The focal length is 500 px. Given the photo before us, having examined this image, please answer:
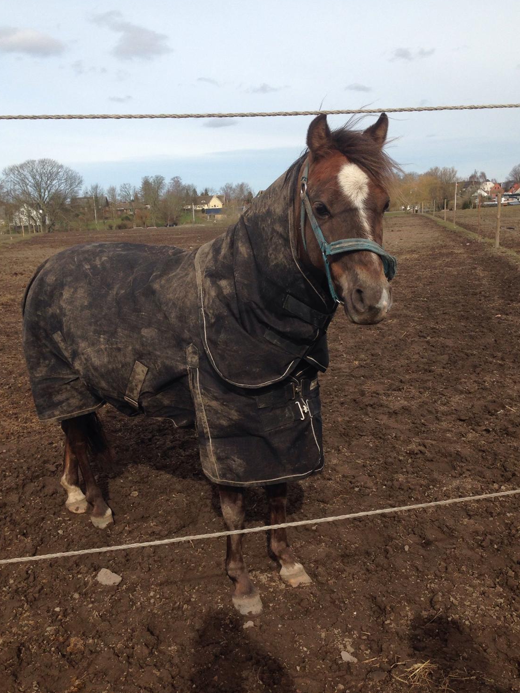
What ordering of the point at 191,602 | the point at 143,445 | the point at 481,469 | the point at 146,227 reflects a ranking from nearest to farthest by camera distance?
the point at 191,602 → the point at 481,469 → the point at 143,445 → the point at 146,227

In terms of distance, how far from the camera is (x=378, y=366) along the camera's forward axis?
6.77 m

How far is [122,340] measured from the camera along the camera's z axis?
3016mm

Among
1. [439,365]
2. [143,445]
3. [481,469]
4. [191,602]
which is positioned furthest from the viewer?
[439,365]

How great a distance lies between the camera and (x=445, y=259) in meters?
17.1

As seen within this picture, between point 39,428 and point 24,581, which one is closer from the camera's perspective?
point 24,581

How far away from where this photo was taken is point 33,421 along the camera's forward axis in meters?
5.47

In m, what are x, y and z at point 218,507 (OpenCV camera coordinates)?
(-0.32, 1.23, 3.84)

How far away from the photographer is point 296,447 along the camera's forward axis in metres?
2.73

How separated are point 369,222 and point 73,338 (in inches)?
80.5

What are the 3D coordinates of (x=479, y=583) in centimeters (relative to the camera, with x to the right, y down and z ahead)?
(129, 139, 294)

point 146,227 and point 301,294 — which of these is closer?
point 301,294

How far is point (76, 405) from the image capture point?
358 centimetres

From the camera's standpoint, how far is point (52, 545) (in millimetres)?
3512

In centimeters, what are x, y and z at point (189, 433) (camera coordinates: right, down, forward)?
(-71, 88, 510)

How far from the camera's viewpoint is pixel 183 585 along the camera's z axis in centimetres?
305

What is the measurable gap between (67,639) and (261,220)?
2.45 m

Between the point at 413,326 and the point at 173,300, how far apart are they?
668cm

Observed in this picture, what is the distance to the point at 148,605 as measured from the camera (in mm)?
2917

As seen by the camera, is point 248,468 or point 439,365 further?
point 439,365

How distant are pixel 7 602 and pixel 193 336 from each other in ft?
6.42

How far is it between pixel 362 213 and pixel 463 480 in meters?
2.70

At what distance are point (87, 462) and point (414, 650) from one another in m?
2.60
